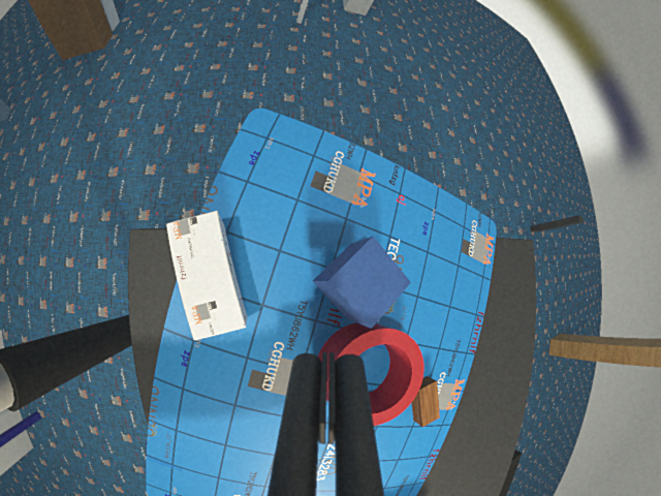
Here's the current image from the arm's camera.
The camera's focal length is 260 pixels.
How far does the box at [206, 275] lie from the point of view of this shot?
Answer:
18.9 centimeters
Work out whether the block at [363, 282] or point [111, 121] is the more distant one.
Answer:
point [111, 121]
Is point [430, 24] farther from the camera than point [319, 305]?
Answer:
yep
Please give distance of the box at [206, 275] from the block at [363, 282].
Answer:
13.2 centimeters
Which has the lower depth value, point [457, 376] or point [74, 172]?
Answer:
point [457, 376]
Can you tell how far point [604, 342] is from the camera?
Answer:
116.6 centimeters
What depth would a depth sensor at the camera report for point [511, 448]?
Answer:
34.9 centimeters
